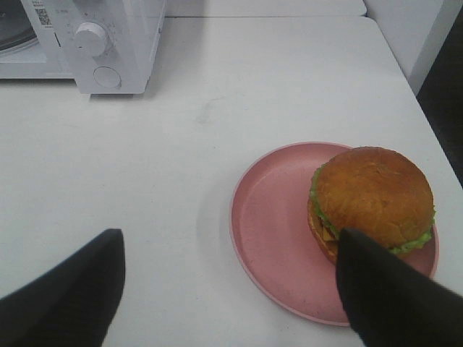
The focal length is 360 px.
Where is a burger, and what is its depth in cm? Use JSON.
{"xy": [369, 189], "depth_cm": 30.1}
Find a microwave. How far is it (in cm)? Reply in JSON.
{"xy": [98, 43], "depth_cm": 43.7}
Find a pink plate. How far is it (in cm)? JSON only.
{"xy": [280, 256], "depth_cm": 36.3}
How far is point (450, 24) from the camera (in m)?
0.513
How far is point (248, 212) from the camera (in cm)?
39.2
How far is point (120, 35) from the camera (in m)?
0.447
